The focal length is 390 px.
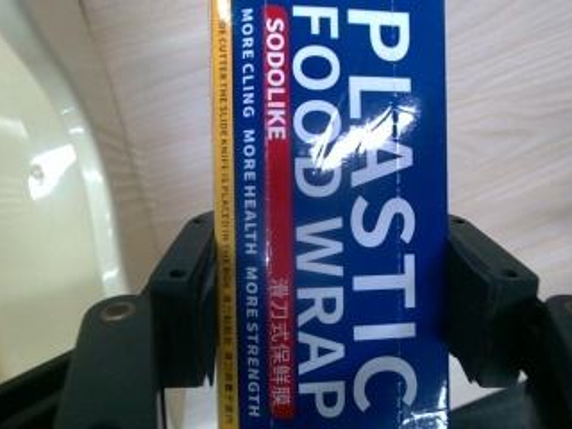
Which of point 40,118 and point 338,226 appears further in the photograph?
point 40,118

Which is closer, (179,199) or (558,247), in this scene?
(179,199)

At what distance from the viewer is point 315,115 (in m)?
0.085

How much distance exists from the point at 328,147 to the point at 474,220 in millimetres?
325

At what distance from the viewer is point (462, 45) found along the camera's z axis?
13.34 inches

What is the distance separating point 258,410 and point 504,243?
0.361 m

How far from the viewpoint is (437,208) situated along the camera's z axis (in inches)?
3.41

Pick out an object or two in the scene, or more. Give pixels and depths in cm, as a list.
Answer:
- box [336,179]: 8.5 cm

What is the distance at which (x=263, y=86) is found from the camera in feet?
0.275

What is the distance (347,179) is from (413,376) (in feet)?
0.150

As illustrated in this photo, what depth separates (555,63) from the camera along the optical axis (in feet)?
1.170

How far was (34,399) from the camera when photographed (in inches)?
2.46

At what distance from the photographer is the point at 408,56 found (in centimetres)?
8.7

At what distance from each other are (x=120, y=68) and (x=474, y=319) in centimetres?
30.1

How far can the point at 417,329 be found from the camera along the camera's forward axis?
85 millimetres

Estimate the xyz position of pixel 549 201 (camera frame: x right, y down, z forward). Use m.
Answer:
(0.256, -0.013, 0.374)

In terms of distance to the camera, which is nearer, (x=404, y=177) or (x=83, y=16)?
(x=404, y=177)

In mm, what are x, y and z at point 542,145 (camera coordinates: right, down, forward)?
(243, -65, 365)
